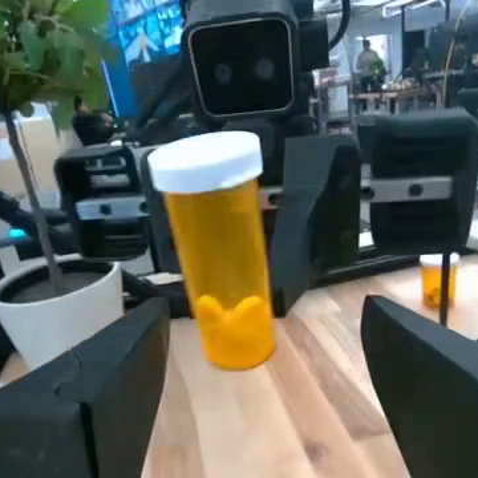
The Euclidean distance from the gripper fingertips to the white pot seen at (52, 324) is 36.4 centimeters.
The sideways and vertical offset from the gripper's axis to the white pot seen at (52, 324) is 18.1 centimeters to the left and 16.9 centimeters down.
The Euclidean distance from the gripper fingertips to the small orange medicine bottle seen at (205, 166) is 4.2 centimeters.
